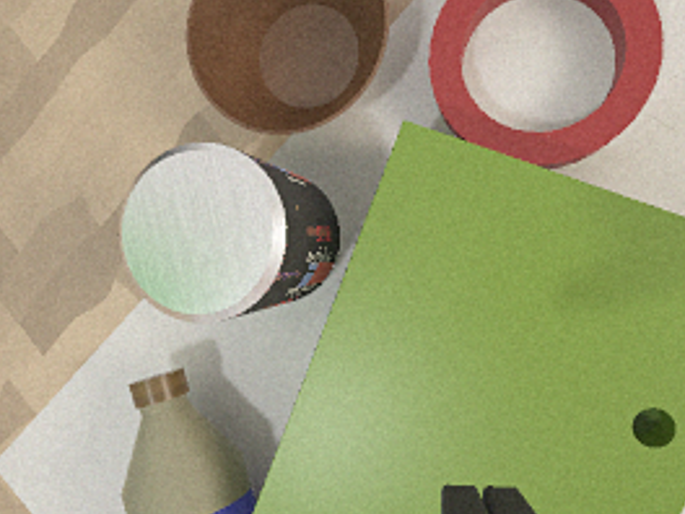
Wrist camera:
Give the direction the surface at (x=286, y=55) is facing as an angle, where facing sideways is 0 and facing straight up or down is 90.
Approximately 90 deg.

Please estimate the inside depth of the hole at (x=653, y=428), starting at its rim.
Approximately 2.1 centimeters.

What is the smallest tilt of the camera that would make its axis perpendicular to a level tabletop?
Approximately 12 deg.

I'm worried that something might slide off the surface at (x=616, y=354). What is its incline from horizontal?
Approximately 0 deg.

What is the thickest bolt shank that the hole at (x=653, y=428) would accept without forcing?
Approximately 1.6 centimeters.

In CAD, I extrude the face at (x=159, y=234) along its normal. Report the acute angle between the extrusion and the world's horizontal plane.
Approximately 90 deg.

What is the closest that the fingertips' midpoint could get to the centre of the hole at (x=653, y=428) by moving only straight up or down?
Approximately 6.9 centimeters.

